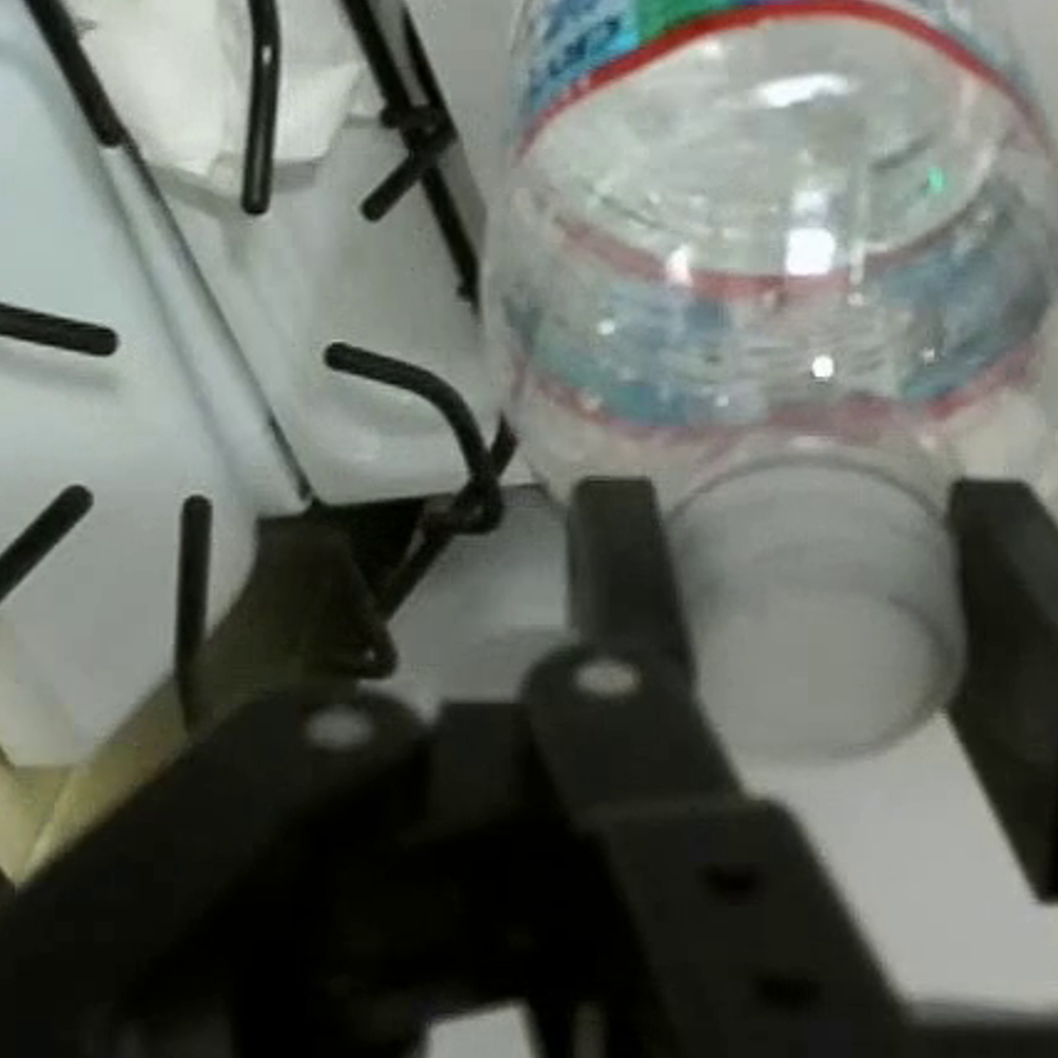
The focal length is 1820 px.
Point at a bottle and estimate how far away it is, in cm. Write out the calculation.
Position in the image: (774, 85)
Opposite edges: (513, 130), (1057, 152)
Size in the image = sqrt((1057 - 513)^2 + (152 - 130)^2) = 544 px
True size: about 5.6 cm
Distance = focal length * true size / size in the image = 1820 * 5.6 / 544 = 18.7 cm
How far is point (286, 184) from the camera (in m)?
0.519
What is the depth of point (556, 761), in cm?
11.7
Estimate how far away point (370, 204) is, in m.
0.503
